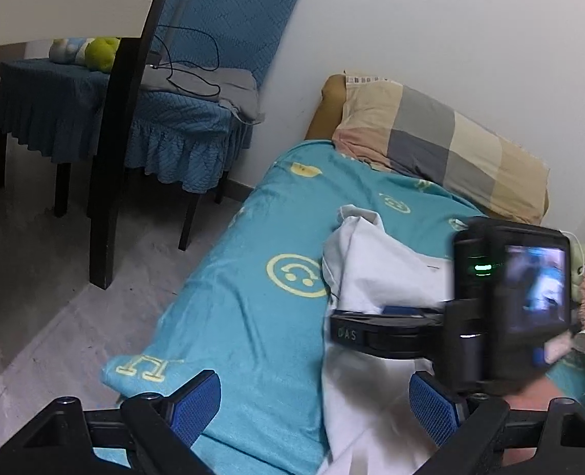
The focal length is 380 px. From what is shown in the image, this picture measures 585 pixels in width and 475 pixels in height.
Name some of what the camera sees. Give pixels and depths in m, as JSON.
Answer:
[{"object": "sheet", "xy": [251, 317], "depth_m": 0.349}, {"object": "dark table leg", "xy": [117, 144], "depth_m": 0.689}, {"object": "shirt", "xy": [378, 266], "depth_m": 0.398}, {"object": "checked pillow", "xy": [440, 149], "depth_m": 0.981}]

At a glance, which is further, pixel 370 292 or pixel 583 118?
pixel 583 118

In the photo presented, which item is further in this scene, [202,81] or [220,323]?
[202,81]

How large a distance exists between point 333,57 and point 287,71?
16.4 centimetres

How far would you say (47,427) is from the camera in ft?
0.230

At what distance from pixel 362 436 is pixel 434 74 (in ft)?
3.998

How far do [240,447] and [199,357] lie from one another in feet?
0.291

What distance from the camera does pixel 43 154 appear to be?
0.910 meters

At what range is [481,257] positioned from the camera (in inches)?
7.19

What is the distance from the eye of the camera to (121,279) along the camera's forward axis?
2.970 feet

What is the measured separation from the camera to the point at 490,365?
171 millimetres

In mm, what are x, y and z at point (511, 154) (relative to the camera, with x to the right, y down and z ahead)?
(674, -282, 1039)

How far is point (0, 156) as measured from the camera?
0.984 metres

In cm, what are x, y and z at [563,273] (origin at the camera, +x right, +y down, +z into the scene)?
(15.9, 1.6, 18.3)

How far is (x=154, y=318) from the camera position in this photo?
0.837 m

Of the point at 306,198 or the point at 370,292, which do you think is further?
the point at 306,198

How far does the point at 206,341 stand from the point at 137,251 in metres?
0.798

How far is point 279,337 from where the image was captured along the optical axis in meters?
0.337
